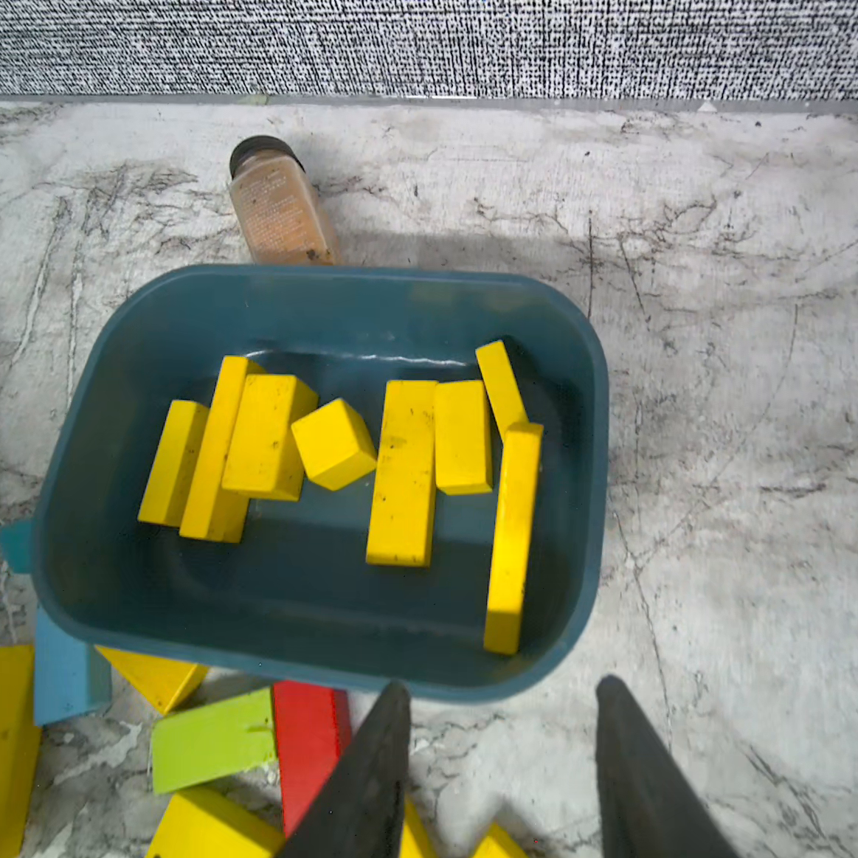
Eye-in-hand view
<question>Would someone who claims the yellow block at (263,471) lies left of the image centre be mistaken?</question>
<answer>no</answer>
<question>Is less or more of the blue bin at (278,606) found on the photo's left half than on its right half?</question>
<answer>more</answer>
